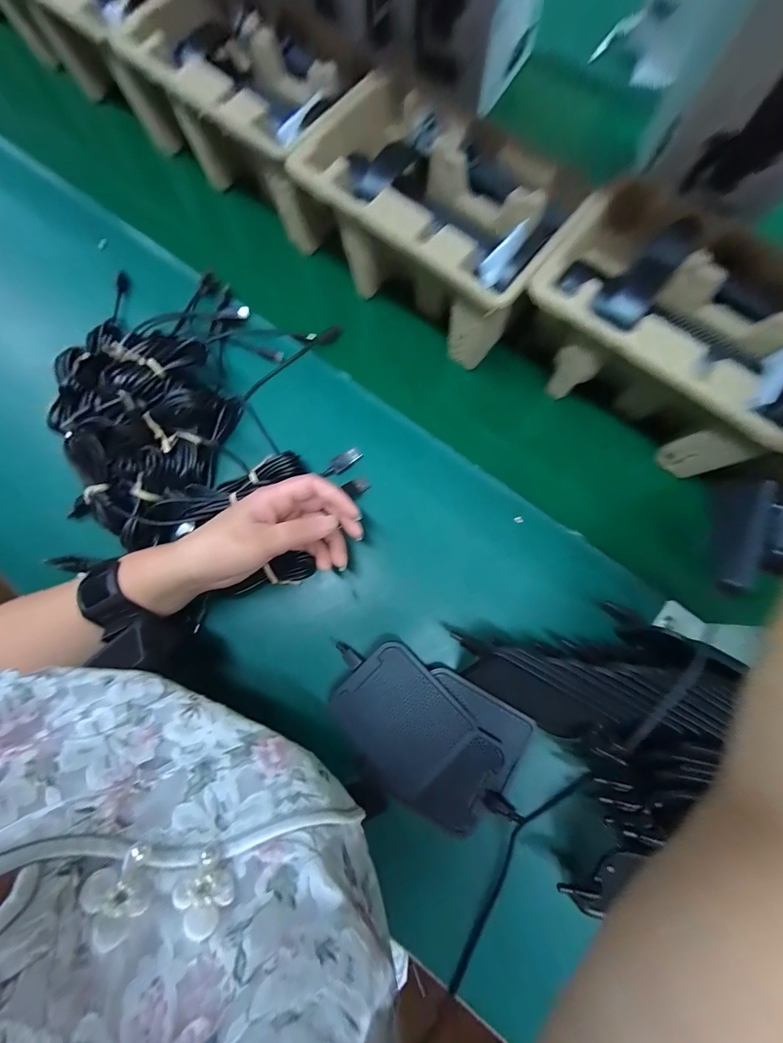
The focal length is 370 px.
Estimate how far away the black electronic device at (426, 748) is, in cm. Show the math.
Edge pixels: (342, 655), (479, 803)
Actual span ≈ 16.2 cm
Span in pixels = √((479 − 342)² + (803 − 655)²) = 202 px
Depth = focal length × actual span ÷ span in pixels = 370 × 16.2 ÷ 202 = 29.7 cm
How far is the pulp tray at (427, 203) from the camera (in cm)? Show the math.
Edge pixels: (307, 139), (524, 289)
Actual span ≈ 24.8 cm
Span in pixels = √((524 − 307)² + (289 − 139)²) = 264 px
Depth = focal length × actual span ÷ span in pixels = 370 × 24.8 ÷ 264 = 34.8 cm
